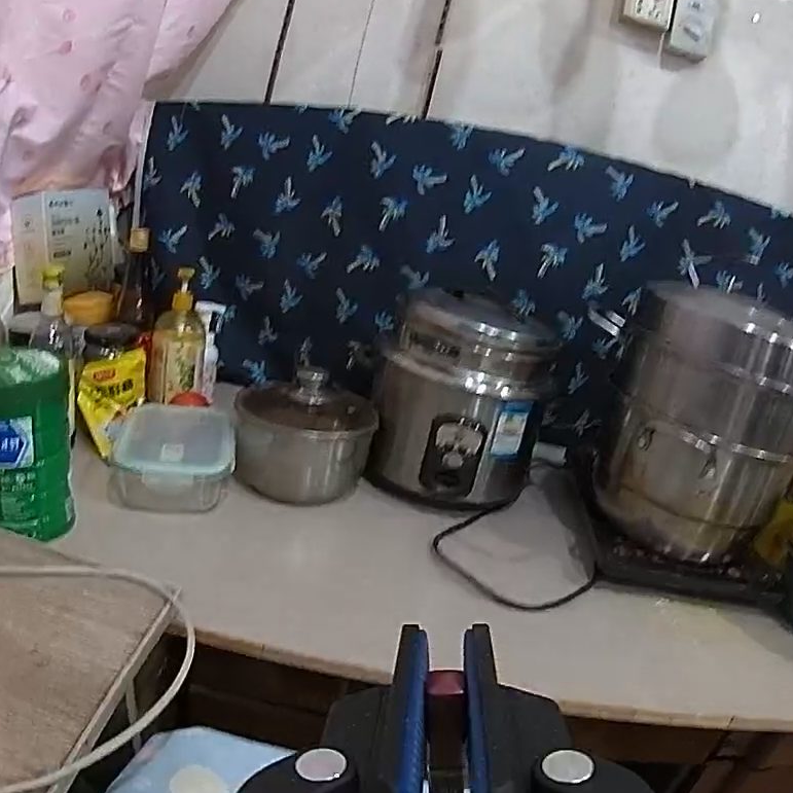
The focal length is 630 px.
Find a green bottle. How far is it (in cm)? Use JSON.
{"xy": [23, 448], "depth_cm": 51.7}
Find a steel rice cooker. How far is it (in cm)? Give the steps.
Pixel: (465, 396)
Edge pixels: (373, 383), (540, 421)
Span in pixels = √((540 - 373)² + (421 - 383)²) = 171 px
Physical span ≈ 22.5 cm
Distance = focal length · physical span / span in pixels = 630 · 22.5 / 171 = 82.9 cm
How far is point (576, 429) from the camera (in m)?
1.100
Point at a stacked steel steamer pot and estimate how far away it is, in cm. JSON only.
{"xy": [721, 418], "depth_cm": 67.9}
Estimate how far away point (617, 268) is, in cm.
96.2
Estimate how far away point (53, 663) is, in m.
0.413
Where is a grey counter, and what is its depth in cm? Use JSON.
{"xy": [339, 571], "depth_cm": 67.9}
